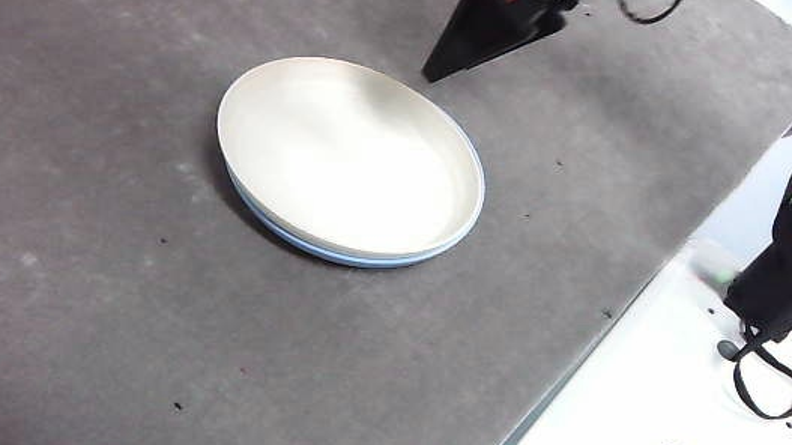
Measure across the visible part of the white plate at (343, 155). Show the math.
Physical span ≈ 20.3 cm
Edge pixels: (220, 108), (478, 211)
Span in the image = √((478 - 220)² + (211 - 108)²) = 278 px
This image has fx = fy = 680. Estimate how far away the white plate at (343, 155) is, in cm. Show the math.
Depth = focal length · physical span / span in the image = 680 · 20.3 / 278 = 49.7 cm
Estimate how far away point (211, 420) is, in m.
0.40
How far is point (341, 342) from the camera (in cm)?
45.4
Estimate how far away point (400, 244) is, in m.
0.50
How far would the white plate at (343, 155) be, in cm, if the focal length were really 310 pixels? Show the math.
Depth = focal length · physical span / span in the image = 310 · 20.3 / 278 = 22.6 cm
